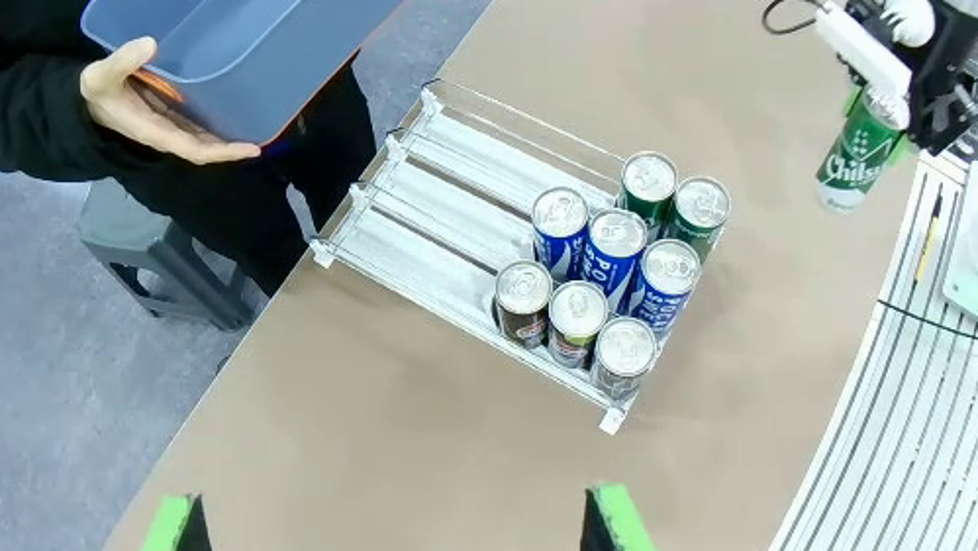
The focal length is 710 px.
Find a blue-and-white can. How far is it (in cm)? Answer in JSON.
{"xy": [618, 230], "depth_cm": 59.2}
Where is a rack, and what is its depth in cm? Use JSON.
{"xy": [436, 224], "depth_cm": 77.8}
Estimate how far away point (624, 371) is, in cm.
56.7
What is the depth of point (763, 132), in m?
0.748
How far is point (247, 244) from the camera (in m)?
1.048
